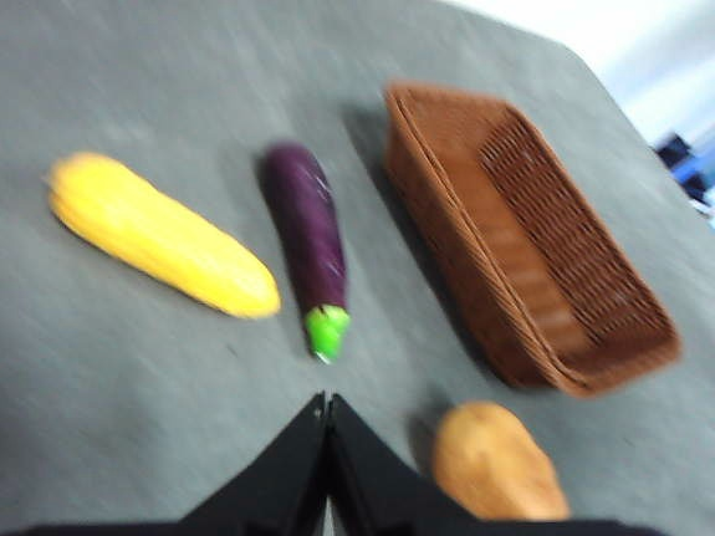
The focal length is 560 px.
How long is the basket at its longest point?
Answer:
27.8 cm.
Of the two, the basket and the tan potato at (x=493, y=466), which one is farther back?
Answer:
The basket.
Of the eggplant and the yellow corn cob, which one is farther from the camera?
Answer:
The eggplant.
